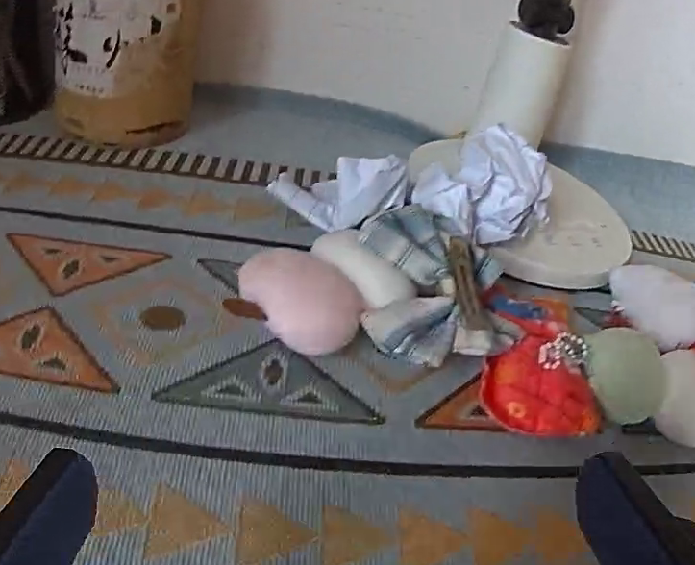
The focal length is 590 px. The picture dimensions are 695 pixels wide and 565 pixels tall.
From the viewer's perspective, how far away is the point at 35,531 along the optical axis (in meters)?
0.08

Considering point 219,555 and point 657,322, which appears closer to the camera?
point 219,555

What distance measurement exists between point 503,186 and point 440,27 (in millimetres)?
176

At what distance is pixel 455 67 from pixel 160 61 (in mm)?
215

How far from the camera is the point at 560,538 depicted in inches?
7.56

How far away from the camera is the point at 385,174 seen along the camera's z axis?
28.6 cm

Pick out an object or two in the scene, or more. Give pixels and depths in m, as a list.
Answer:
- paper ball [492,184]: 0.289 m

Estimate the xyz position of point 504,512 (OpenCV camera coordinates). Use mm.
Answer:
(57, 83, 198)

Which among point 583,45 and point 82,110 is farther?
point 583,45

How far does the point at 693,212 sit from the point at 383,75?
29.9 centimetres

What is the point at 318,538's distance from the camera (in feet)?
0.58

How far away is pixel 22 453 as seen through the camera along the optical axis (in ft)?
0.57

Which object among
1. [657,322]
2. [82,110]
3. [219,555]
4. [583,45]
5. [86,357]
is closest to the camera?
[219,555]

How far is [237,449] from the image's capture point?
0.650 ft

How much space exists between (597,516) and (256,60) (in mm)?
391

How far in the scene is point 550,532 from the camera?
0.634ft

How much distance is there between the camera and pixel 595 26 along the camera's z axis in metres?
0.40

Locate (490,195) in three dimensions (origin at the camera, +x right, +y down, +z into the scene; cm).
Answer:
(7.2, -4.4, 29.1)
